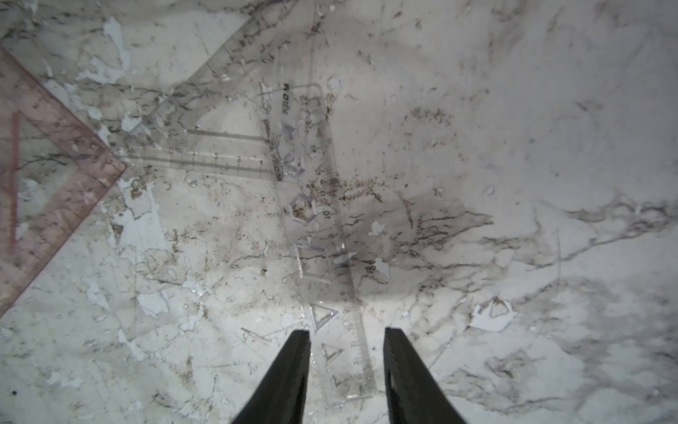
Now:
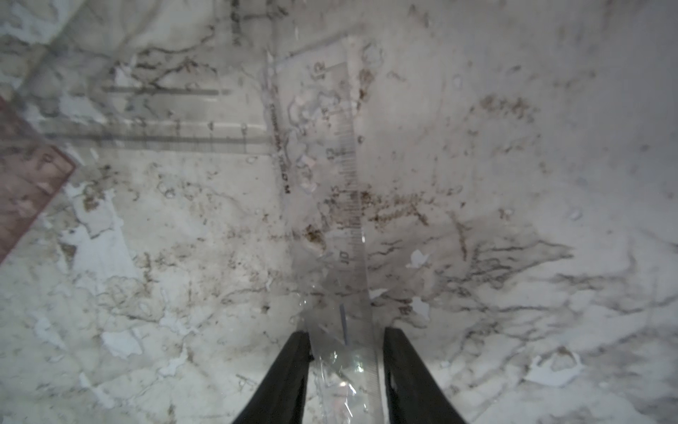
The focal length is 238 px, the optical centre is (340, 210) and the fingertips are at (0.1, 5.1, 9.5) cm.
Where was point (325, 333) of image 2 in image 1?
[311, 290]
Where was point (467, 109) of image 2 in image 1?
[402, 117]
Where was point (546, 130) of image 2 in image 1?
[459, 130]
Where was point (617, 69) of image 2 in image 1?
[504, 87]
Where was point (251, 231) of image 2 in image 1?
[253, 210]
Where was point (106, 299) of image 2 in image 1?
[143, 267]
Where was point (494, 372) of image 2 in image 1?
[444, 320]
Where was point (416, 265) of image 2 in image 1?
[376, 233]
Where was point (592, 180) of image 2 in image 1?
[499, 165]
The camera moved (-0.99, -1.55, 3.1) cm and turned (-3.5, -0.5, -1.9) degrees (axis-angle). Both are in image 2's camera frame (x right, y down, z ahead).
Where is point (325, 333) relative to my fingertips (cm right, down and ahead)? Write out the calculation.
In image 1: (311, 290)
Lens distortion: small
Without the rotation = (311, 290) rotated by (3.5, 0.5, 1.9) degrees = (311, 273)
Shift in y = 273 - 333 = -60 px
Pixels from centre = 273 - 210 = 63 px
Depth = (focal length * move down - pixels from centre * move ahead) / shift = (238 * (-1.55) - 63 * 3.1) / (-60) = (-368.9 - 195.3) / (-60) = -564.2 / (-60) = 9.4 cm
Right of the camera: about -0.6 cm
Down from the camera: about 4.5 cm
From the fingertips = (right, down, depth) - fingertips = (-0.6, 4.5, 9.4) - (0.1, 5.1, 9.5) = (-0.7, -0.6, -0.1) cm
If I closed now, would that point be between the fingertips? yes
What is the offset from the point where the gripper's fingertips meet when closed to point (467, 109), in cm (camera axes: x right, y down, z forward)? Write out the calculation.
In image 1: (402, 117)
Lens distortion: small
Without the rotation = (402, 117) rotated by (3.5, 0.5, 1.9) degrees = (409, 102)
Shift in x = 409 - 467 = -58 px
Pixels from centre = 409 - 340 = 69 px
Depth = (focal length * move right - pixels from centre * move ahead) / shift = (238 * (-0.99) - 69 * 3.1) / (-58) = (-235.62 - 213.9) / (-58) = -449.52 / (-58) = 7.8 cm
Right of the camera: about 4.1 cm
Down from the camera: about -3.1 cm
From the fingertips = (right, down, depth) - fingertips = (4.1, -3.1, 7.8) - (0.1, 5.1, 9.5) = (4.0, -8.2, -1.7) cm
If I closed now, would that point be between the fingertips? no
